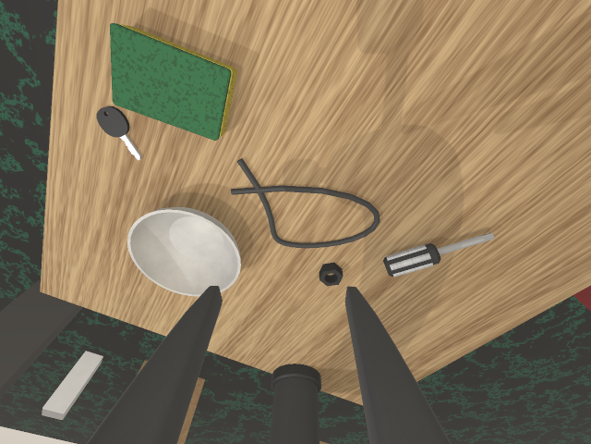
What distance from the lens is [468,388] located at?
1.959 meters

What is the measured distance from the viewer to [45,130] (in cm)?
103.4

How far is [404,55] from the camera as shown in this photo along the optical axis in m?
0.202

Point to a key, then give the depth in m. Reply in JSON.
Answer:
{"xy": [116, 127], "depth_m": 0.238}

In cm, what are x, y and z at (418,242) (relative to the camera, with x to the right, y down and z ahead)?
(14.4, 2.4, 29.8)

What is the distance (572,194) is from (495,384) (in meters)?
2.399

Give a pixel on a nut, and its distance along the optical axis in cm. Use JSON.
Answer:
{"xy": [331, 277], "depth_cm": 32.7}

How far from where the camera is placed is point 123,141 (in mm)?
249

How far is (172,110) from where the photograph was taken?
20.6cm

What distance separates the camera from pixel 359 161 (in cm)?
24.9

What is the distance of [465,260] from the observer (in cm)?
30.9

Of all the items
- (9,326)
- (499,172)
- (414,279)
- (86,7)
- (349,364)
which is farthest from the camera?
(9,326)

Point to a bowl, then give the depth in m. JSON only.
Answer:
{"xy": [184, 251], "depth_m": 0.315}

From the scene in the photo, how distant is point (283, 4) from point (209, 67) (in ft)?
0.237

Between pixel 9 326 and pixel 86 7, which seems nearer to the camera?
pixel 86 7

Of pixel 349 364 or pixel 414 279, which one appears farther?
pixel 349 364

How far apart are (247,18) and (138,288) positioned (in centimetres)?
35.1

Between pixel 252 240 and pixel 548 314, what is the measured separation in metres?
1.993

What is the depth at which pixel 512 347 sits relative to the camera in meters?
1.665

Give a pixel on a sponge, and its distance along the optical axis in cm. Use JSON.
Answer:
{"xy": [170, 81], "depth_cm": 19.5}

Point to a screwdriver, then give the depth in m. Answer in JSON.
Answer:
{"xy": [426, 255], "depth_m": 0.280}

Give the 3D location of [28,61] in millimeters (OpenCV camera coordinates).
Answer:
(-944, -566, 904)
